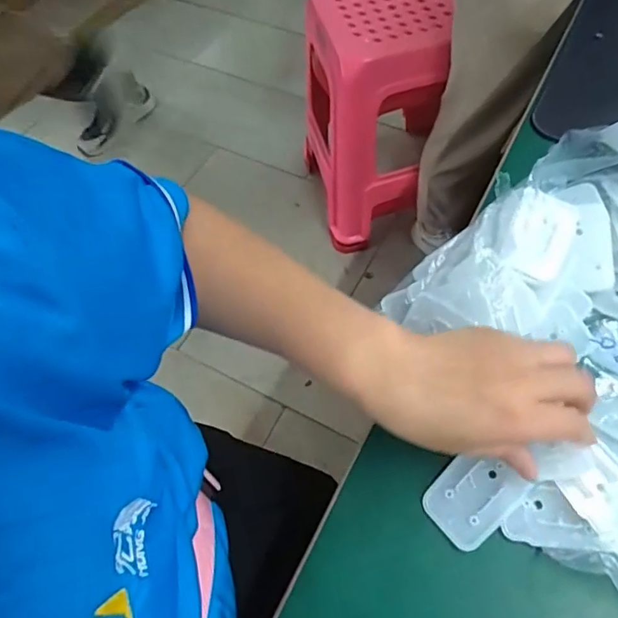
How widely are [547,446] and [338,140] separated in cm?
89.7

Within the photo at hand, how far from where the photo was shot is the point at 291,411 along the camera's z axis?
1126 millimetres

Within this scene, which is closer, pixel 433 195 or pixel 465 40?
pixel 465 40

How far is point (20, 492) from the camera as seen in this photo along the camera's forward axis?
0.168 meters

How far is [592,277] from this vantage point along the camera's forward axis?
0.364 meters

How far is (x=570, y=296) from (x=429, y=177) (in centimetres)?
72.5

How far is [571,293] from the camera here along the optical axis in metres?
0.357

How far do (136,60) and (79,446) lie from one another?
1798mm

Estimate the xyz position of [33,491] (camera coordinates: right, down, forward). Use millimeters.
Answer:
(-86, 57, 171)

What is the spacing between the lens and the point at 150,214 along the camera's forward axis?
0.284 metres

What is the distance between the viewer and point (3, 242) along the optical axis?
0.167 meters

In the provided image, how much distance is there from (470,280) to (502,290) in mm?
23

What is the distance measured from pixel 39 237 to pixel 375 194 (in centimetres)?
101.1

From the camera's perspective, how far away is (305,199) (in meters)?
1.490

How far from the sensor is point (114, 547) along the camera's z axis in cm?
19.8

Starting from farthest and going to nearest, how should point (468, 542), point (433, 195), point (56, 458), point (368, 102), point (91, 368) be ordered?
1. point (433, 195)
2. point (368, 102)
3. point (468, 542)
4. point (91, 368)
5. point (56, 458)

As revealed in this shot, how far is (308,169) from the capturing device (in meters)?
1.476

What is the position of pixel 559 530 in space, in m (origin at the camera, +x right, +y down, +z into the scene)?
(0.153, 0.134, 0.303)

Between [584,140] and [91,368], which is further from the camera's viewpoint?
[584,140]

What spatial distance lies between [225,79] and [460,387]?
1.733 meters

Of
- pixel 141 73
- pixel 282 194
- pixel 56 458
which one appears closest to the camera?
pixel 56 458

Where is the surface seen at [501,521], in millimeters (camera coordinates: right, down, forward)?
(119, 130, 308)

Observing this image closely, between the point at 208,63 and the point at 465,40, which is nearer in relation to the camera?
the point at 465,40
